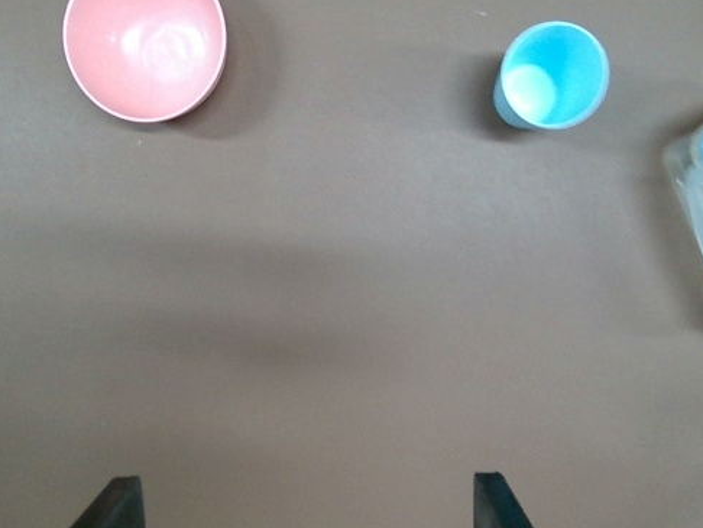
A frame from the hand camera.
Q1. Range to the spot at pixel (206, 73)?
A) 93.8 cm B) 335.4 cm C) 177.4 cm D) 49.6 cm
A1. D)

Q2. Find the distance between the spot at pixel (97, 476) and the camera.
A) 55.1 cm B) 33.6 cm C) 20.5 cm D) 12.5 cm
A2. A)

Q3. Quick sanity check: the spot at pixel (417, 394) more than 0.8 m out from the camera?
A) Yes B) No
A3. B)

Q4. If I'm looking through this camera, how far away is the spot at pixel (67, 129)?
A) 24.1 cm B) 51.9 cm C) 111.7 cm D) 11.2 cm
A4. B)

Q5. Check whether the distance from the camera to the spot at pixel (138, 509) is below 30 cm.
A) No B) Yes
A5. B)

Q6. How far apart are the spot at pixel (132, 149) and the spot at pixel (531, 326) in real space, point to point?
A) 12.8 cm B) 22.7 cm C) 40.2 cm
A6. C)

